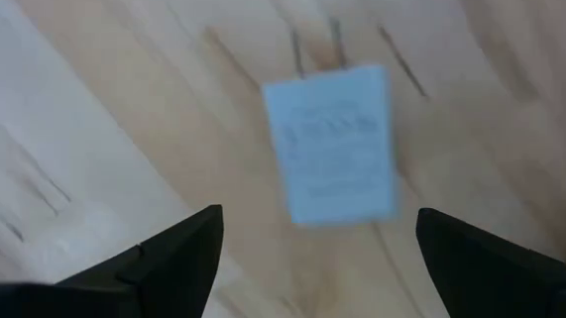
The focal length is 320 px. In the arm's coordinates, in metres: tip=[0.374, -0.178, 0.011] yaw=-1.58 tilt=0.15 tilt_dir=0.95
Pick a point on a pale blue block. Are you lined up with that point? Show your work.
Pale blue block: at (336, 143)
Where the gripper would land: (323, 220)
Offset right in the image ≈ 0.004 m
Offset up in the image ≈ 0.027 m
Image right, in the arm's axes = (cos(yaw), sin(yaw)) = (cos(-1.58), sin(-1.58)) = (-0.009, -1.000)
Image up, in the arm's axes = (-sin(yaw), cos(yaw)) = (1.000, -0.009)
Move = offset right · image right + offset up · image up = 0.004 · (-0.009, -1.000) + 0.027 · (1.000, -0.009) = (0.027, -0.004) m
Target = tip + move = (0.374, -0.178) + (0.027, -0.004) = (0.401, -0.182) m
Length of the move = √(0.027² + (-0.004)²) = 0.027 m
Lined up (within 0.02 m)? 0.027 ≥ 0.02, so no
